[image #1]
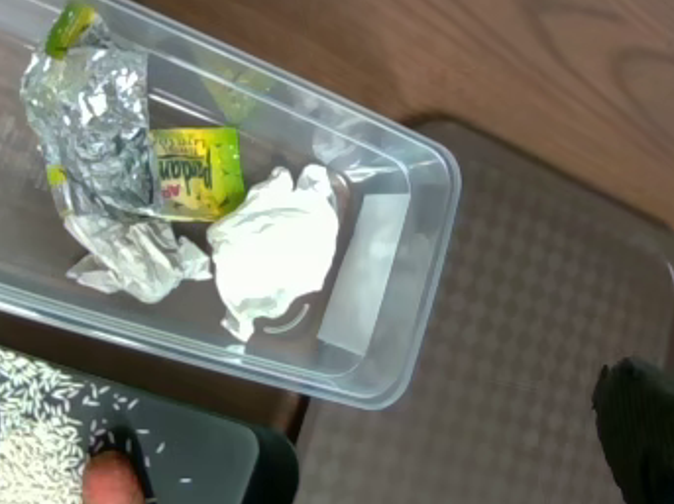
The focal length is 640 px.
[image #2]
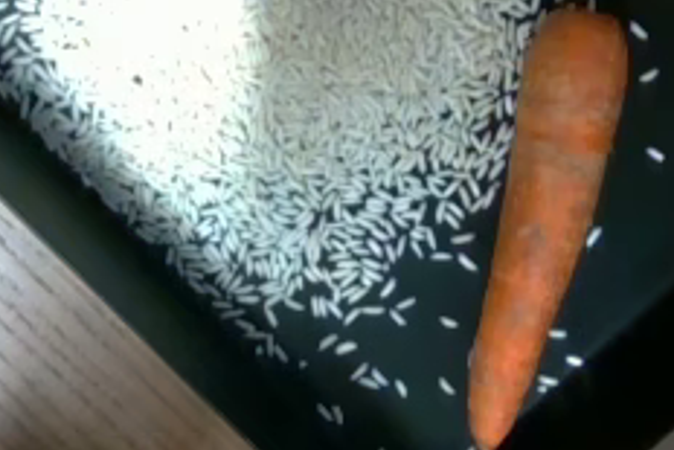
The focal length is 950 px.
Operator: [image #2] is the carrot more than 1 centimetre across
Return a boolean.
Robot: true
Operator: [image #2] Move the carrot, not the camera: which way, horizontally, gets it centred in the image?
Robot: left
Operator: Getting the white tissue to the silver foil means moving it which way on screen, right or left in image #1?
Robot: left
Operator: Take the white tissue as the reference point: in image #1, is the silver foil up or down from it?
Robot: up
